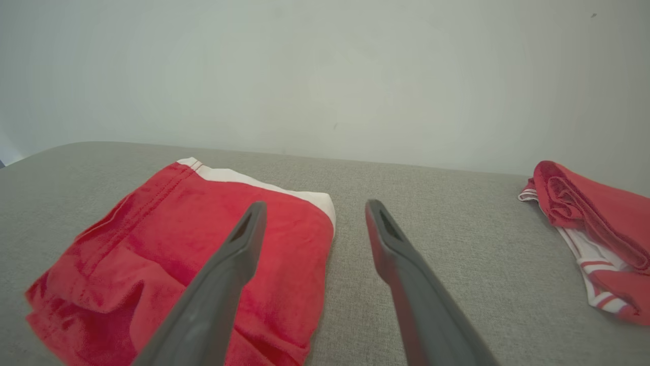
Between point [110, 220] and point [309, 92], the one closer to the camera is point [110, 220].
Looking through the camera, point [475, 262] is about 8.2 inches away.
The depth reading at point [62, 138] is 27.6 inches.
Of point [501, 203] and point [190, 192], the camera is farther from point [501, 203].
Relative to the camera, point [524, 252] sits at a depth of 8.6 inches.
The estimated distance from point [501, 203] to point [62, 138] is 42.7 inches.
